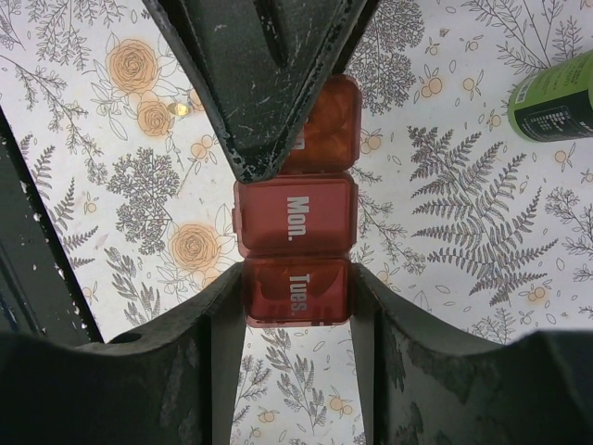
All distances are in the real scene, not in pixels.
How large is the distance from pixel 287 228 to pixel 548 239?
0.255 meters

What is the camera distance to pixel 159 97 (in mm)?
279

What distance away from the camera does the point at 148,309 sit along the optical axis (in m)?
0.307

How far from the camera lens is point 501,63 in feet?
0.857

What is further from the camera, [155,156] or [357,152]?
[155,156]

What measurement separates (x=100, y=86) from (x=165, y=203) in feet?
0.336

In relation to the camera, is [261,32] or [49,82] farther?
[49,82]

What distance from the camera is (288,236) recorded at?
0.120 m

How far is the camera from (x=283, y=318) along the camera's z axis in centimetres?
13.1

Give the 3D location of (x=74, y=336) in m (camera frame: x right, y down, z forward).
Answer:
(-0.197, 0.096, 0.314)

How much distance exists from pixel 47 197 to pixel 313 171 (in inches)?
10.98

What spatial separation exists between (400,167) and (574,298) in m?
0.175

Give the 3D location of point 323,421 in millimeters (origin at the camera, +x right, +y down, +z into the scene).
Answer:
(21, 170, 314)

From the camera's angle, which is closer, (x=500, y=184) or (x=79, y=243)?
(x=500, y=184)

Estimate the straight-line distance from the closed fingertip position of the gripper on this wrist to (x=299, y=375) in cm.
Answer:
19.2

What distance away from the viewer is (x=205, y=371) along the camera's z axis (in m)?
0.082

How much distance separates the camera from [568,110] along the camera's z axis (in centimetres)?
20.4

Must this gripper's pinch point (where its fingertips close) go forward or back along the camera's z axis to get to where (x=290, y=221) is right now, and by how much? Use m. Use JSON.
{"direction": "back", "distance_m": 0.031}

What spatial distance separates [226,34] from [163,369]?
0.073 metres

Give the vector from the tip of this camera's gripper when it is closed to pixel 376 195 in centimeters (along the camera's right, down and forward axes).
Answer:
(6.1, -4.4, 13.2)

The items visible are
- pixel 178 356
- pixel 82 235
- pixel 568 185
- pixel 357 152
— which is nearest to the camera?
pixel 178 356

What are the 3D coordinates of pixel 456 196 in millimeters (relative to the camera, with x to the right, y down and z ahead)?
(120, -23, 278)

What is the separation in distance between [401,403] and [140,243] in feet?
0.901

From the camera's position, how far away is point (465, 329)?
29.4 centimetres

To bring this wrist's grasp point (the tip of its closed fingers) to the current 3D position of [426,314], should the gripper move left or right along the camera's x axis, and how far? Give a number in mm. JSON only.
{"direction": "right", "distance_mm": 34}

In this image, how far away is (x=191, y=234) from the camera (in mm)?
294

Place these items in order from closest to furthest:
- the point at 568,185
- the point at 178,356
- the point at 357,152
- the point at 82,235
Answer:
1. the point at 178,356
2. the point at 357,152
3. the point at 568,185
4. the point at 82,235
